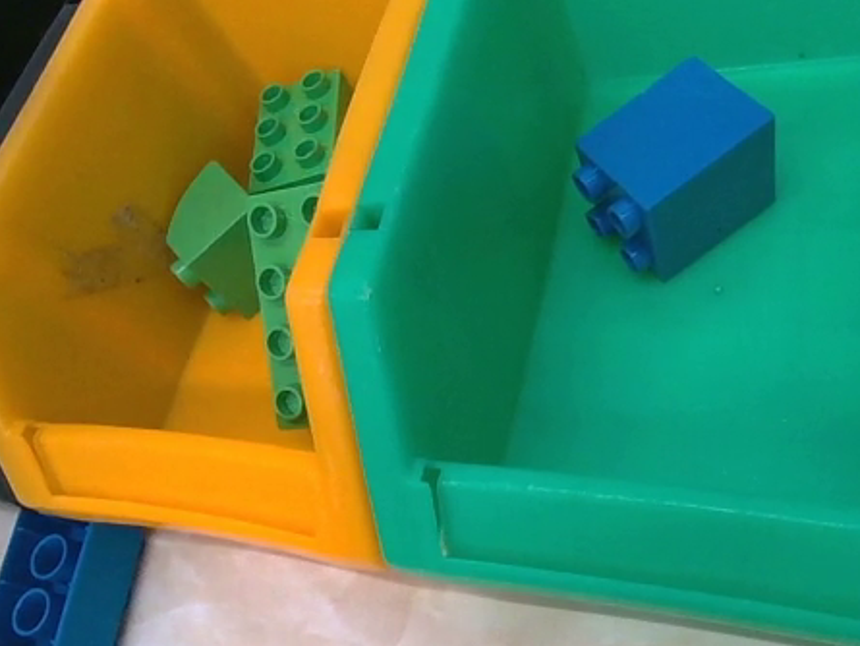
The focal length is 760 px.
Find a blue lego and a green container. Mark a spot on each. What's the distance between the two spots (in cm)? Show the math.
Blue lego: pixel (677, 169), depth ≈ 18.3 cm
Green container: pixel (808, 438), depth ≈ 17.9 cm
Gap across the image ≈ 7.1 cm
Depth gap = 18.3 - 17.9 = 0.4 cm
Total distance = √(gap across the image² + depth gap²) = √(7.1² + 0.4²) = 7.1 cm
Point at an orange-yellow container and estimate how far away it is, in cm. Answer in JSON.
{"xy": [118, 395], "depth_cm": 23.1}
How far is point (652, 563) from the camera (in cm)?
14.5
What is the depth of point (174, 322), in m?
0.25
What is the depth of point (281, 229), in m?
0.20
